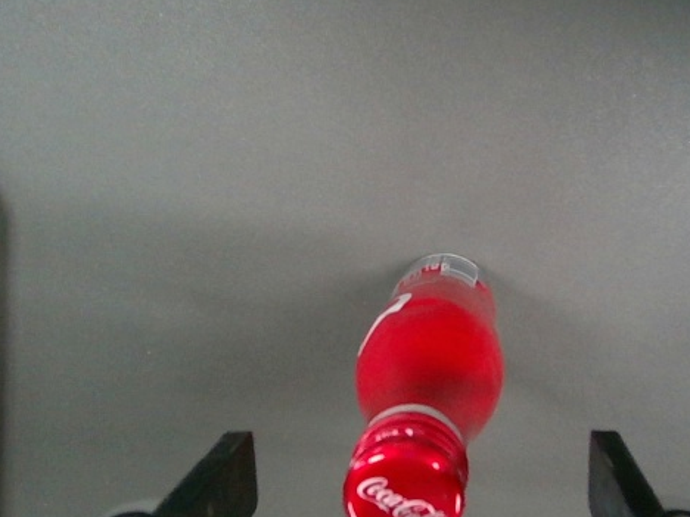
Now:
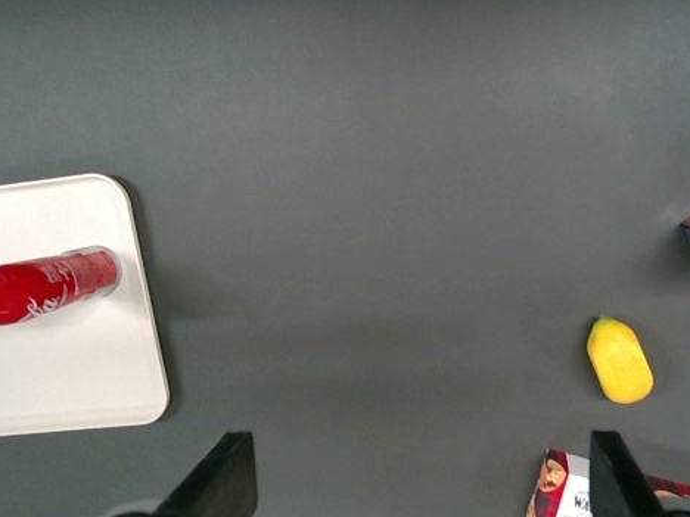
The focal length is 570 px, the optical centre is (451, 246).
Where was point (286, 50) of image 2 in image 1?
[357, 13]
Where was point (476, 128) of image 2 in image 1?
[653, 241]
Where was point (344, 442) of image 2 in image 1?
out of view
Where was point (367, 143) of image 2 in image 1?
[459, 216]
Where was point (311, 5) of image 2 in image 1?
out of view
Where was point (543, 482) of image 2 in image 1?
out of view
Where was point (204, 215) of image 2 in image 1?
[125, 264]
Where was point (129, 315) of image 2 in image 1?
out of view
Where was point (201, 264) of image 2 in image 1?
[98, 346]
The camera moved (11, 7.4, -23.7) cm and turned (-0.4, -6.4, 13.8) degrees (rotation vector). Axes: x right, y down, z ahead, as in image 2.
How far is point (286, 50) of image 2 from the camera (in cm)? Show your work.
Match in image 1: (357, 13)
Lens distortion: small
Without the rotation = (357, 13) rotated by (0.4, 6.4, -13.8) degrees = (368, 34)
Shift in x = 368 - 286 = 82 px
Pixels from centre = 368 - 451 = -83 px
Depth = (focal length * move right - pixels from centre * move ahead) / shift = (570 * 11 - (-83) * (-23.7)) / 82 = (6270 - 1967.1) / 82 = 4302.9 / 82 = 52.5 cm
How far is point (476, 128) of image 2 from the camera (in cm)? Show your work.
Match in image 1: (653, 241)
Lens distortion: small
Without the rotation = (653, 241) rotated by (0.4, 6.4, -13.8) degrees = (719, 179)
Shift in x = 719 - 476 = 243 px
Pixels from centre = 719 - 451 = 268 px
Depth = (focal length * move right - pixels from centre * move ahead) / shift = (570 * 11 - 268 * (-23.7)) / 243 = (6270 - (-6351.6)) / 243 = 12621.6 / 243 = 51.9 cm
